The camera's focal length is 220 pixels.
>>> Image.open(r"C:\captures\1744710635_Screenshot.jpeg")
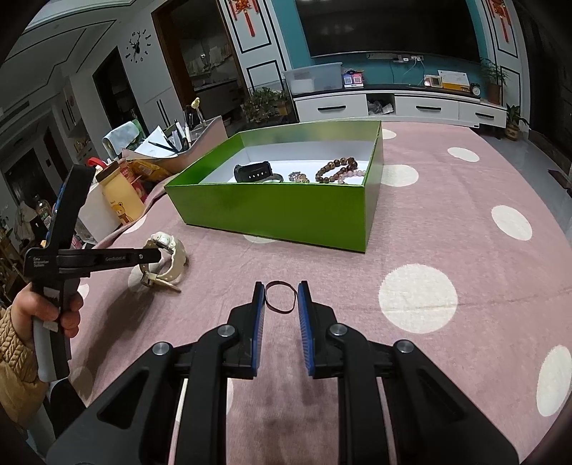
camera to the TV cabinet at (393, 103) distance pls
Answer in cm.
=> It's 141.9 centimetres away.
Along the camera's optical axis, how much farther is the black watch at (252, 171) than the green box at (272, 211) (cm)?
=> Roughly 11.6 centimetres farther from the camera.
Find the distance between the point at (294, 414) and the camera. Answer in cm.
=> I'd estimate 11.2 centimetres.
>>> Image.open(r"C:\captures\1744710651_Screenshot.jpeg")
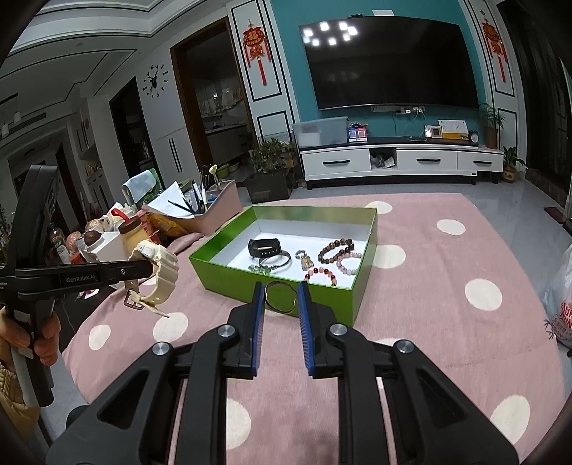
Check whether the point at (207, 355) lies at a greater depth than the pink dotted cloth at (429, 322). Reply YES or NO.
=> NO.
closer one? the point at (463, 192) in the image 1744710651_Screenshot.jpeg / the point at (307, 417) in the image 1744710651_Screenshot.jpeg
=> That's the point at (307, 417) in the image 1744710651_Screenshot.jpeg.
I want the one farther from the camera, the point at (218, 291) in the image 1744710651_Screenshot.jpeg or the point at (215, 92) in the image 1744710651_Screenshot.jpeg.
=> My answer is the point at (215, 92) in the image 1744710651_Screenshot.jpeg.
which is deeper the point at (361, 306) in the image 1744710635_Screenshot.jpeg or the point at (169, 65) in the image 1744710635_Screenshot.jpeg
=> The point at (169, 65) in the image 1744710635_Screenshot.jpeg, I'd say.
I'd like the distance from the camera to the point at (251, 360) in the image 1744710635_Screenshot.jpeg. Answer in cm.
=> 6.6 centimetres.
